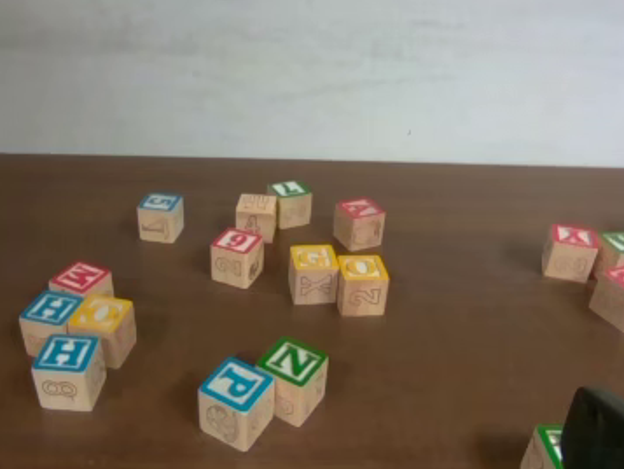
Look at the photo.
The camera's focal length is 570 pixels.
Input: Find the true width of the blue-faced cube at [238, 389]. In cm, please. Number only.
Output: 4.0
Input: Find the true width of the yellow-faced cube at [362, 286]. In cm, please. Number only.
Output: 3.1
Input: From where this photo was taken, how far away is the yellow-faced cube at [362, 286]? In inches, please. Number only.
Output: 14.9
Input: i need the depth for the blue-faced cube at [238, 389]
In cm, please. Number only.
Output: 29.0
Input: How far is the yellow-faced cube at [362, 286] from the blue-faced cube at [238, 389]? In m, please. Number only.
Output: 0.128
